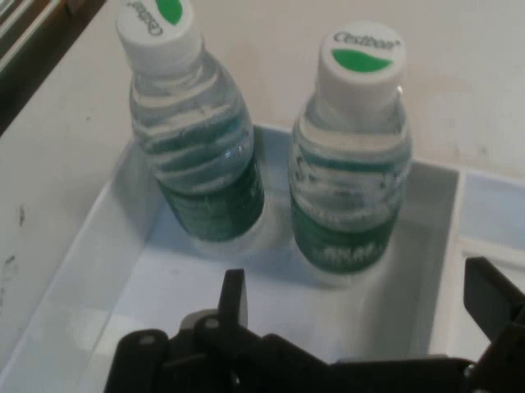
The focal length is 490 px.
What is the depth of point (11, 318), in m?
0.340
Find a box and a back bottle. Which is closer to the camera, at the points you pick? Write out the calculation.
Box: at (124, 246), depth ≈ 32.5 cm
Back bottle: at (198, 156), depth ≈ 24.4 cm
Depths: 24.4 < 32.5
Closer: back bottle
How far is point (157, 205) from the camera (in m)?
0.357
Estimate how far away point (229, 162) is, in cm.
25.6
